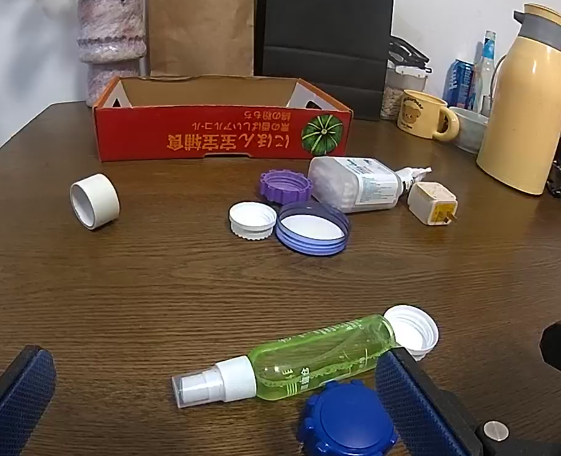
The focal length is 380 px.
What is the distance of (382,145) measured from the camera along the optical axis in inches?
23.95

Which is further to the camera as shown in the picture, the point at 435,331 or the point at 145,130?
the point at 145,130

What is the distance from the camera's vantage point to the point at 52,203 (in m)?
0.333

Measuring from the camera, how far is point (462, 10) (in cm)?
76.2

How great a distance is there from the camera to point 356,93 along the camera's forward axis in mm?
710

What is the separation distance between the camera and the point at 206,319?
24.0cm

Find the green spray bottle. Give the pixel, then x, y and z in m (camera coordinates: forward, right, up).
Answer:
(316, 355), at (0.197, 0.021, -0.068)

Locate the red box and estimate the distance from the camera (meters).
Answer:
(217, 124), 0.438 meters

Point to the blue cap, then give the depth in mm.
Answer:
[348, 426], 169 mm

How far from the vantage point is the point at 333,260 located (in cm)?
31.4

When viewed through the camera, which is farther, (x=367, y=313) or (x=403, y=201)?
(x=403, y=201)

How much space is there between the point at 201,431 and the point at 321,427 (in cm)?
6.1

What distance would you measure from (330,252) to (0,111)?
30.67 inches

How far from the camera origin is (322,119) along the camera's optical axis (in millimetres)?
475

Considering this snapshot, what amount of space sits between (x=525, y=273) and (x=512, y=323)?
3.89 inches

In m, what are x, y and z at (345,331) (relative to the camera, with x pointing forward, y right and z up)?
(0.211, 0.038, -0.058)

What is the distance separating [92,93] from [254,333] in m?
0.586

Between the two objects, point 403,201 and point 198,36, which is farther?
point 198,36

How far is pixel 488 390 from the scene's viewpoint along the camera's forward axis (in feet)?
0.700

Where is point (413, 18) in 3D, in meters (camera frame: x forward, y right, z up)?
(0.755, 0.331, 0.483)
